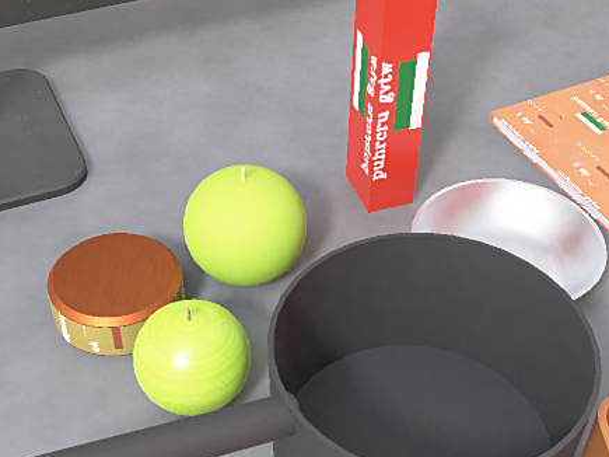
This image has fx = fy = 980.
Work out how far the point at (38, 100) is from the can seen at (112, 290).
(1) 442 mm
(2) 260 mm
2
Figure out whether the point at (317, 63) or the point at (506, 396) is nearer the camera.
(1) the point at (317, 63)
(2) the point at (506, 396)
2
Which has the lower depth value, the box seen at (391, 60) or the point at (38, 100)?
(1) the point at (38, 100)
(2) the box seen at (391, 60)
2
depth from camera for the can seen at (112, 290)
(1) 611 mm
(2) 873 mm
1
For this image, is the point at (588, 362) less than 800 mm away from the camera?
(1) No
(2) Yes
2
